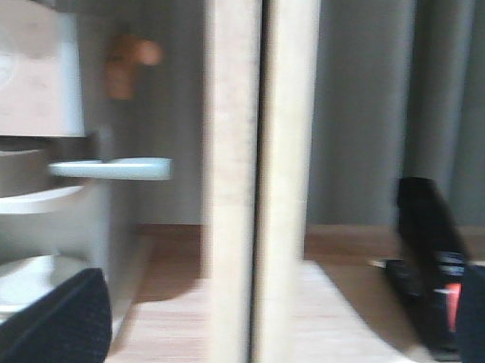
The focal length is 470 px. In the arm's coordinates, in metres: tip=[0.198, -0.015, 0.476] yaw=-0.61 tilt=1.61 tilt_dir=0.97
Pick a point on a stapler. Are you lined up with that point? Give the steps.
Stapler: at (429, 260)
Spot straight below the gripper: below the image
Offset right in the image ~ 0.108 m
Offset up in the image ~ 0.188 m
Image right, in the arm's axes = (cos(yaw), sin(yaw)) = (cos(-0.61), sin(-0.61)) = (0.820, -0.573)
Image up, in the arm's axes = (-sin(yaw), cos(yaw)) = (0.573, 0.820)
Move = offset right * image right + offset up * image up = 0.108 * (0.820, -0.573) + 0.188 * (0.573, 0.820) = (0.196, 0.092) m
Target = tip + move = (0.198, -0.015) + (0.196, 0.092) = (0.394, 0.077) m
Length of the move = sqrt(0.196**2 + 0.092**2) = 0.217 m
Lined up (within 0.02 m)? 0.217 >= 0.02, so no
